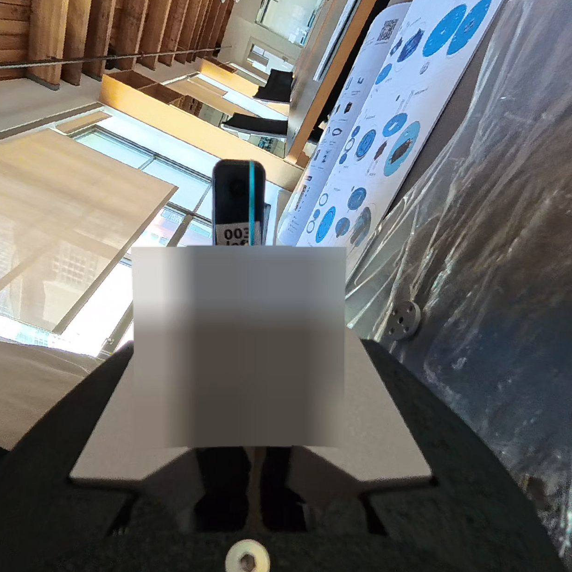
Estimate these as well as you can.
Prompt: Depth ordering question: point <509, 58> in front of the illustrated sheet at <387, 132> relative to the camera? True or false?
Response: True

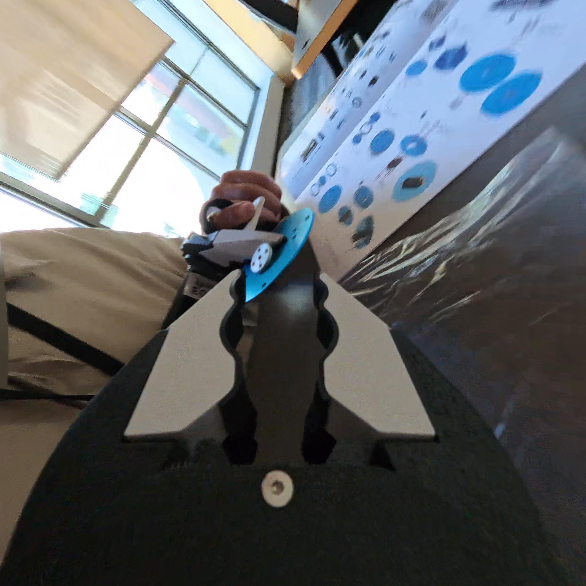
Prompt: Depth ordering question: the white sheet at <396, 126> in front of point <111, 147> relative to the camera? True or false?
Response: True

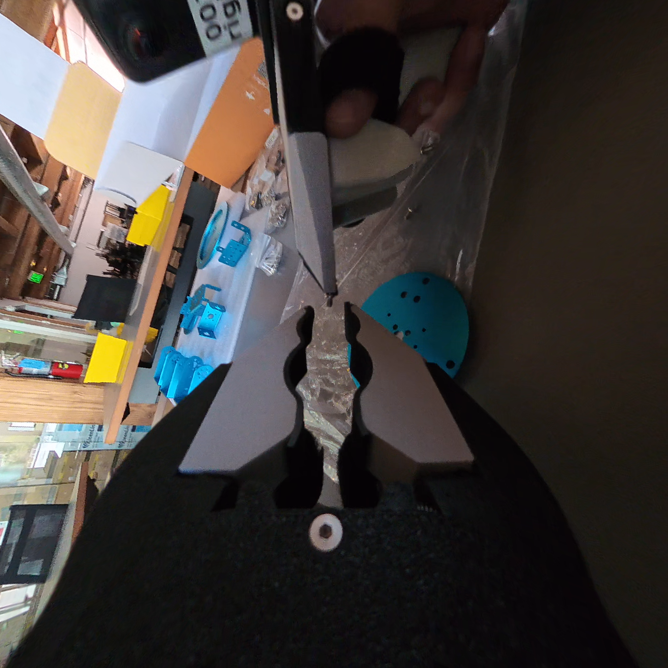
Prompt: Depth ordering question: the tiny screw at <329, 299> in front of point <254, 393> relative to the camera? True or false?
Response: False

